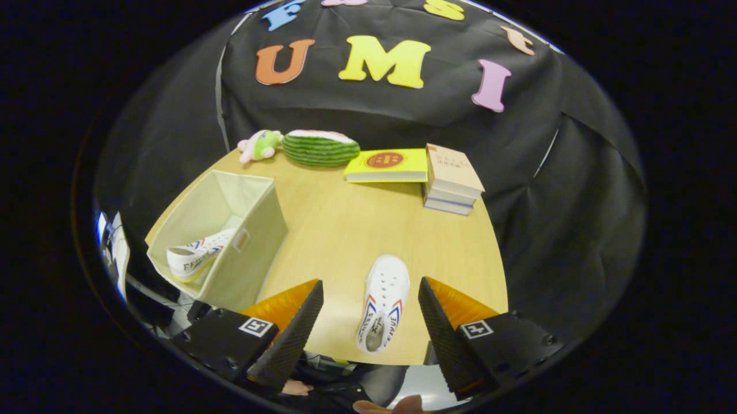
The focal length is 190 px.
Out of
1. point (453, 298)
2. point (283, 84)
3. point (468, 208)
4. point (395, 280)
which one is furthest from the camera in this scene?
point (283, 84)

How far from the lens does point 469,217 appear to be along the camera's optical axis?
1.844 ft

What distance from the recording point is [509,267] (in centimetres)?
81.6

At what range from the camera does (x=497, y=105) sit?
592 mm

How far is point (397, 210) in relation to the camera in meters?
0.557

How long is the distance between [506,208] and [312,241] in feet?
3.500

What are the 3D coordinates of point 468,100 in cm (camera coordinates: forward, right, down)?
(62.0, 41.9, -58.3)

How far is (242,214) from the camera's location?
1.413 feet

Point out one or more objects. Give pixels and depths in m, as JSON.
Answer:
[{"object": "cream fabric storage box", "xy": [257, 241], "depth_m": 0.310}, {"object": "yellow book", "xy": [387, 165], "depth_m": 0.602}, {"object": "small plush toy", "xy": [260, 145], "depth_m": 0.606}, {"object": "watermelon-slice cushion", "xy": [319, 148], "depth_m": 0.590}, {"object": "wooden desk", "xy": [346, 230], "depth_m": 0.485}]

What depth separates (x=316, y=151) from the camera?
59.6 cm

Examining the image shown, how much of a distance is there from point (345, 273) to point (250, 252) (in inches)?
8.26

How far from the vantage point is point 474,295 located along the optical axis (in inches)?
14.60

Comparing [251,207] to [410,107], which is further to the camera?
[410,107]

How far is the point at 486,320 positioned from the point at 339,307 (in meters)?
0.340

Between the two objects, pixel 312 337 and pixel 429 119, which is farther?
pixel 429 119

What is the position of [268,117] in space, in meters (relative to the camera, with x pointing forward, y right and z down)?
(0.776, -0.580, -0.608)

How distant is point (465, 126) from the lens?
0.717 metres

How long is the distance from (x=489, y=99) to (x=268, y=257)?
41.96 inches
